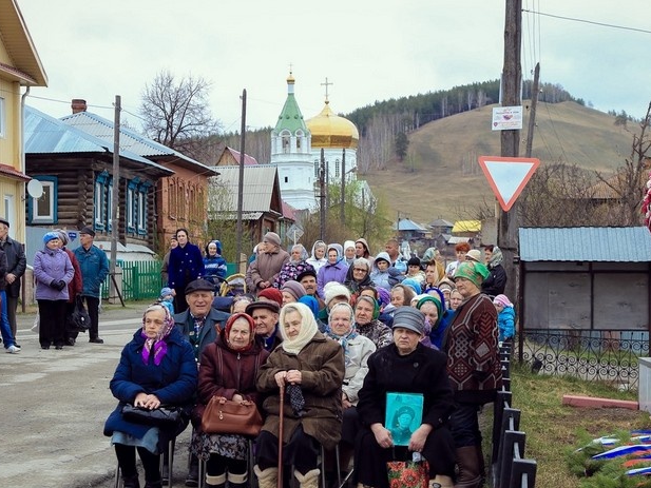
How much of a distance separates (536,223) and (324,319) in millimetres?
20842

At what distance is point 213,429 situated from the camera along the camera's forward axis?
773cm

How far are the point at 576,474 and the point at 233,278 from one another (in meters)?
5.27

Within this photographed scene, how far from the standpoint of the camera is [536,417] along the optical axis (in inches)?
459

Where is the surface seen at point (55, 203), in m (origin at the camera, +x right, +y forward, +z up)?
(-9.81, 38.25, 1.46)

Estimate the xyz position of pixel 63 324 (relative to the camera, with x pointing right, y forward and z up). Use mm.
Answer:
(-4238, 17039, -1300)

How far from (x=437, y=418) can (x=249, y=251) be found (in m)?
46.8

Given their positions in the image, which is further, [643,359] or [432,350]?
[643,359]

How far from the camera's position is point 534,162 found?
12035 mm

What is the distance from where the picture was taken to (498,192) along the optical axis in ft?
39.7

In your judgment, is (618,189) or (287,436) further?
(618,189)

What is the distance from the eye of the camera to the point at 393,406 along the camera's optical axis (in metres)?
7.67

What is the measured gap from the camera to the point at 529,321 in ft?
57.1

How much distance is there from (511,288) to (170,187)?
123ft

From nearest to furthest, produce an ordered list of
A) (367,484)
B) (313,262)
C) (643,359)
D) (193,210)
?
(367,484)
(643,359)
(313,262)
(193,210)

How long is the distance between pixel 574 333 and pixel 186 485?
1071 centimetres

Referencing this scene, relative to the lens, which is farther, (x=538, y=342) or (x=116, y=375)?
(x=538, y=342)

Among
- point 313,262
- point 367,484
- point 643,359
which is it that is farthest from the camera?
point 313,262

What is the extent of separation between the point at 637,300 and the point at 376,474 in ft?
35.5

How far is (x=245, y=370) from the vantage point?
7.93 meters

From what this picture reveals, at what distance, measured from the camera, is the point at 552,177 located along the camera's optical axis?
118 feet

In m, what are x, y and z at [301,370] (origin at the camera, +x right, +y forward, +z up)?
(-0.18, 7.72, -0.93)

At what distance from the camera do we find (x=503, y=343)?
12158 millimetres
